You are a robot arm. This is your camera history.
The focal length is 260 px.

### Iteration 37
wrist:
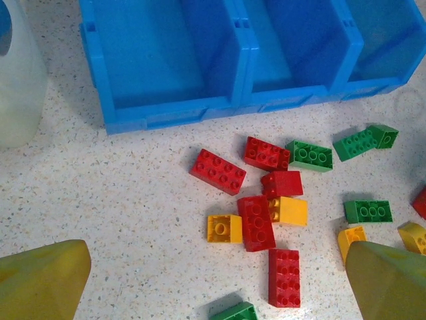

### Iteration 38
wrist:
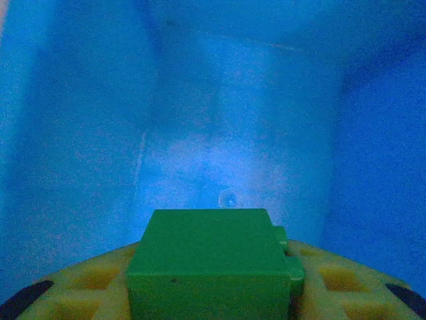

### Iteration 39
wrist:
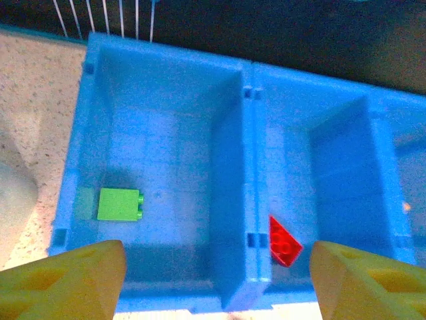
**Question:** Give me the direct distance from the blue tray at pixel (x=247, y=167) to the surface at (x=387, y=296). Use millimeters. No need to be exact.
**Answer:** 172 millimetres

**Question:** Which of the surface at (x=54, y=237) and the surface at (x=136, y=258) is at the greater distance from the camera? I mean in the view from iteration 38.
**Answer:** The surface at (x=54, y=237)

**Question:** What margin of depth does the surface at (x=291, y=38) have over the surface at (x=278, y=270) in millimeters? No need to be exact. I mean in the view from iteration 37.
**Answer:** 95 millimetres

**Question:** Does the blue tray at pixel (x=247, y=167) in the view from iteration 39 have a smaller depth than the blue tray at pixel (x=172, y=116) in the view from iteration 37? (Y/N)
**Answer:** Y

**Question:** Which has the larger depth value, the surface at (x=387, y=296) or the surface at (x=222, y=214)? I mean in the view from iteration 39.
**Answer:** The surface at (x=222, y=214)

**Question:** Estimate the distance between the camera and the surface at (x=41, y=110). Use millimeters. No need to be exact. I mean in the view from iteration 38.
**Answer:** 77 millimetres

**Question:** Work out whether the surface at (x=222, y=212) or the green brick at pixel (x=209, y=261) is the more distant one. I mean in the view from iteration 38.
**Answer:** The surface at (x=222, y=212)

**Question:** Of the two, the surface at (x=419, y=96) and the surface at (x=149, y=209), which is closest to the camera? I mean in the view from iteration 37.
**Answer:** The surface at (x=149, y=209)

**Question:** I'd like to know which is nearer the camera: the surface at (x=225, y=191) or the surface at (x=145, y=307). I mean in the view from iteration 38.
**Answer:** The surface at (x=145, y=307)

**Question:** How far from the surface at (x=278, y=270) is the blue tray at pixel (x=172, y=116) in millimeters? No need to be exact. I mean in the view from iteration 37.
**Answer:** 217 millimetres

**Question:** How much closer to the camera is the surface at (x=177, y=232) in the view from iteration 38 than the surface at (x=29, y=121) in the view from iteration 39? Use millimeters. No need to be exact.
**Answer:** 222 millimetres

